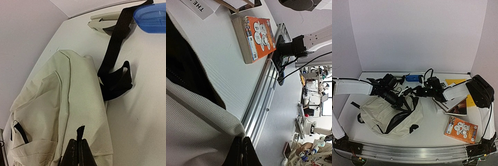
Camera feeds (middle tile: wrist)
| the bag located at (x=177, y=117) camera range | 0.122 m |
| the spot at (x=328, y=16) depth value | 0.440 m |
| depth to the spot at (x=298, y=62) | 0.741 m |
| camera distance difference the spot at (x=325, y=89) vs the spot at (x=312, y=44) | 2.119 m |
